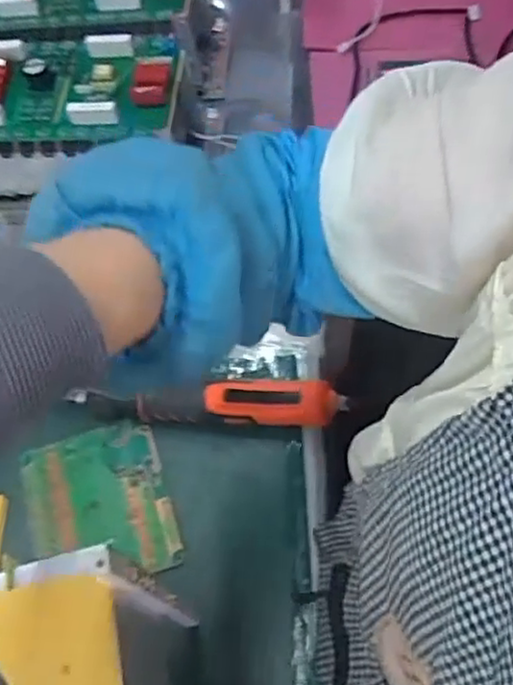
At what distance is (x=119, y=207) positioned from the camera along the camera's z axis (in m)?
0.280

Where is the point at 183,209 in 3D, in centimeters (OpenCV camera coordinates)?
(-3.0, -5.5, 27.8)

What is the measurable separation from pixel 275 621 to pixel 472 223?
0.467 meters

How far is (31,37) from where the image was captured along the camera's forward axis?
75.7cm

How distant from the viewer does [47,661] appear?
0.371 m

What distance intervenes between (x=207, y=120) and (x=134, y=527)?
47.0cm

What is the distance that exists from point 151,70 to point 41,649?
0.527m

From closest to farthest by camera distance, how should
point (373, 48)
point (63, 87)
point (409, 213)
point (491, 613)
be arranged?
point (491, 613), point (409, 213), point (63, 87), point (373, 48)

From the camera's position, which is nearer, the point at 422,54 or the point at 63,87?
the point at 63,87

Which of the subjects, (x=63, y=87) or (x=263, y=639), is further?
(x=63, y=87)

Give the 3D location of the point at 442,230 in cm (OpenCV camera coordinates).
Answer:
(7.9, -4.8, 28.8)

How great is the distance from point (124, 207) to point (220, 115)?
59.3cm

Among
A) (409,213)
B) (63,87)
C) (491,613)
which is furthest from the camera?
(63,87)

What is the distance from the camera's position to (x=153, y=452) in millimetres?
635

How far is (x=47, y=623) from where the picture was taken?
1.241ft

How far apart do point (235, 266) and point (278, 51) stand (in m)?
0.765

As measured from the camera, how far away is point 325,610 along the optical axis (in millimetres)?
469

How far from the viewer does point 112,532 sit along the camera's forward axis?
611 millimetres

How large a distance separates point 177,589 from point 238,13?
2.293 ft

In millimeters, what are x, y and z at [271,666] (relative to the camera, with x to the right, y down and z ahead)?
(13, 274, 604)

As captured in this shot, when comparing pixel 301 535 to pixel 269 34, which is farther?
pixel 269 34

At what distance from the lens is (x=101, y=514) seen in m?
0.614

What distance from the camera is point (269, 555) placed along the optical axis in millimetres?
649
